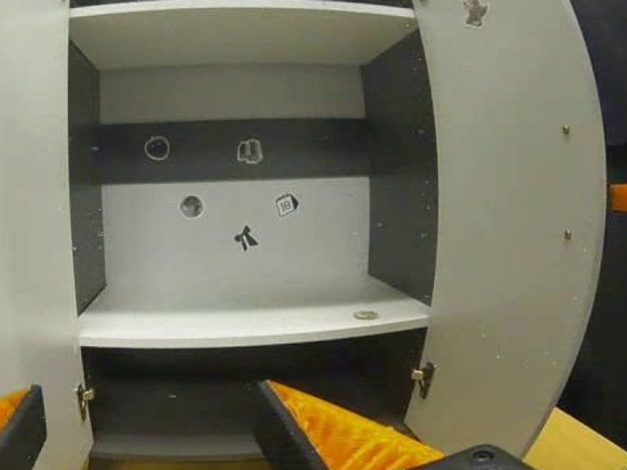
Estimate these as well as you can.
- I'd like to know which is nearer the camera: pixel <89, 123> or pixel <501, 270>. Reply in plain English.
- The closer one is pixel <501, 270>.
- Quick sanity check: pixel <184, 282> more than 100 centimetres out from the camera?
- no
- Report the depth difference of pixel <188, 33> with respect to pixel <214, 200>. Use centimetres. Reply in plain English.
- Roughly -21.4 centimetres.
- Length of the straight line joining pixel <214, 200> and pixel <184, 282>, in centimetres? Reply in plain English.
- Just about 17.5 centimetres.
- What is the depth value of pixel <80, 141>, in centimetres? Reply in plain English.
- Its depth is about 51.5 centimetres.
